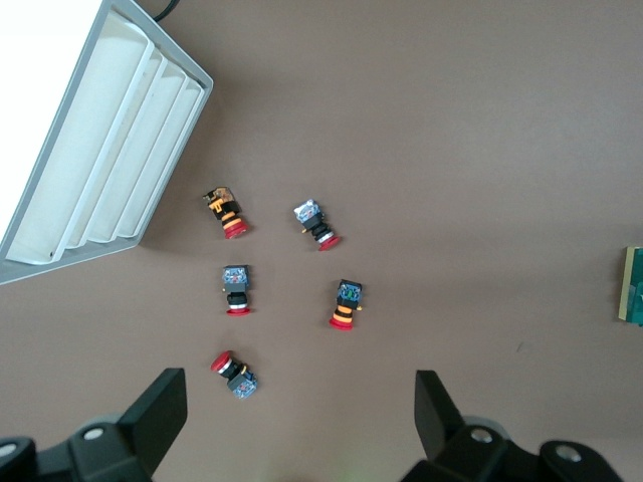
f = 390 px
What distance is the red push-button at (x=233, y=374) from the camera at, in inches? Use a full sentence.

From where the picture was taken, the red push-button at (x=233, y=374) is about 24.7 in away.

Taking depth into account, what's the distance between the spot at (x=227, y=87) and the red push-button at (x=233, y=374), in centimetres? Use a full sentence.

The segment joining the spot at (x=227, y=87) and the red push-button at (x=233, y=374) has a length of 44.9 cm.

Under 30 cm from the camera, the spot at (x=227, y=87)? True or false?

False.

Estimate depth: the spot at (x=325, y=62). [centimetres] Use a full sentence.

The distance between the lens and the spot at (x=325, y=62) is 58.3 cm.

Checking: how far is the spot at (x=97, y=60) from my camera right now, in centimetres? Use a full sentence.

The estimated depth of the spot at (x=97, y=60) from the camera is 34.3 cm.

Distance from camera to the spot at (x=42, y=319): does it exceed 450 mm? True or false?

True.

